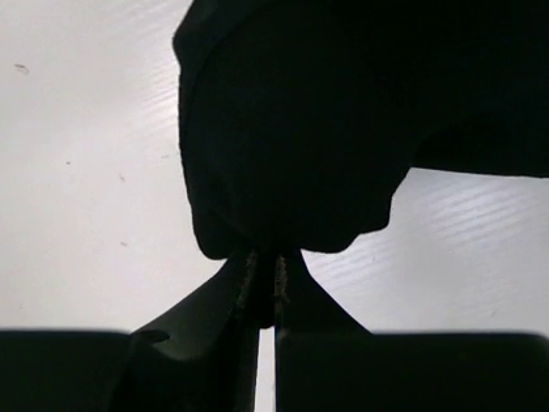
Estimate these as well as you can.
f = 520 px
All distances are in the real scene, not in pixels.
Straight-line distance, pixel <486, 209> to pixel <403, 39>: 4.4 inches.
Straight-line distance, pixel <510, 32> to pixel <323, 154>: 4.2 inches.
Straight-line distance, pixel <58, 58> to pixel <128, 253>: 4.8 inches.
